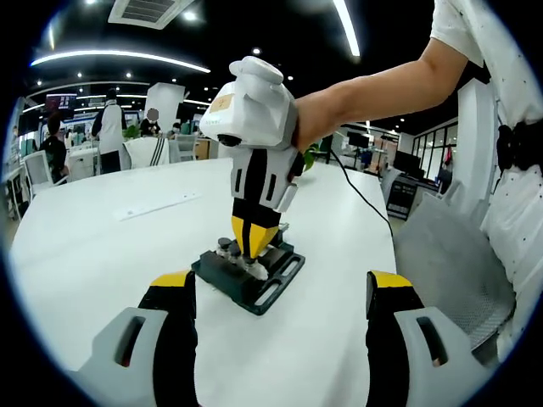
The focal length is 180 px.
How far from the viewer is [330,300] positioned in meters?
0.226

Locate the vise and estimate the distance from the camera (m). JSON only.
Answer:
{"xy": [254, 284], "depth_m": 0.210}

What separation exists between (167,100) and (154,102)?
0.454 meters

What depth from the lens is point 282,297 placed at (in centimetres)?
22.8

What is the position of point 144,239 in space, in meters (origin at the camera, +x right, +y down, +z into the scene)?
(-0.269, 0.085, 0.282)

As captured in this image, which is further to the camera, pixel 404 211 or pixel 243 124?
pixel 404 211

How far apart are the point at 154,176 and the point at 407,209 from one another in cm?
332.9

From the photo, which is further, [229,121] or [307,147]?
[307,147]

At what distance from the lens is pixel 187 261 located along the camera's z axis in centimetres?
26.2

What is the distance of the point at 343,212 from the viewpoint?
1.923ft

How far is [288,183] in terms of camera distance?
17.6 cm

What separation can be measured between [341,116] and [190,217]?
1.304 feet

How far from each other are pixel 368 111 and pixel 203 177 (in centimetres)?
75.4

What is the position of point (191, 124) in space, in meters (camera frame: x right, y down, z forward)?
(-2.108, -1.780, 3.754)

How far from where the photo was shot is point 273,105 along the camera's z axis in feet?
0.445

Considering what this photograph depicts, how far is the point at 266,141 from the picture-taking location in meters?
0.150

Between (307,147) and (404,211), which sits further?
(404,211)

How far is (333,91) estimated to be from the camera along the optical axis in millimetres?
165
